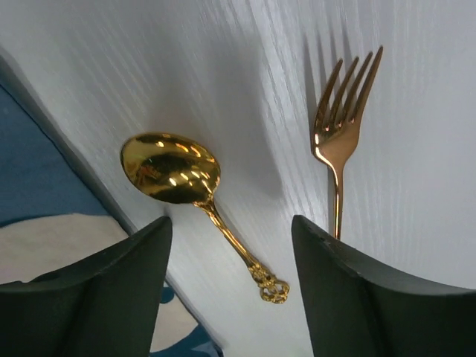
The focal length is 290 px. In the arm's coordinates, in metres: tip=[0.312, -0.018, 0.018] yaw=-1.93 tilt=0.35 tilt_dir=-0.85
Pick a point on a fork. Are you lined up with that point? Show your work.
Fork: at (336, 133)
Where the gripper would land: (229, 214)
Offset right in the picture ≈ 0.050 m
Offset up in the picture ≈ 0.043 m
Picture right, in the arm's axes = (cos(yaw), sin(yaw)) = (cos(-1.93), sin(-1.93)) = (-0.352, -0.936)
Picture up, in the arm's axes = (-sin(yaw), cos(yaw)) = (0.936, -0.352)
Move = offset right × picture right + offset up × picture up = 0.050 × (-0.352, -0.936) + 0.043 × (0.936, -0.352) = (0.023, -0.062) m
Target = tip + move = (0.312, -0.018) + (0.023, -0.062) = (0.335, -0.080) m
Length of the move = √(0.023² + (-0.062)²) = 0.066 m
Lined up (within 0.02 m)? 0.066 ≥ 0.02, so no
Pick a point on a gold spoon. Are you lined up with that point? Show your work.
Gold spoon: at (169, 166)
Where the gripper would land: (229, 214)
Offset right in the picture ≈ -0.026 m
Offset up in the picture ≈ 0.043 m
Picture right, in the arm's axes = (cos(yaw), sin(yaw)) = (cos(-1.93), sin(-1.93)) = (-0.352, -0.936)
Picture up, in the arm's axes = (-sin(yaw), cos(yaw)) = (0.936, -0.352)
Move = offset right × picture right + offset up × picture up = -0.026 × (-0.352, -0.936) + 0.043 × (0.936, -0.352) = (0.049, 0.009) m
Target = tip + move = (0.312, -0.018) + (0.049, 0.009) = (0.361, -0.009) m
Length of the move = √(0.049² + 0.009²) = 0.050 m
Lined up (within 0.02 m)? 0.050 ≥ 0.02, so no
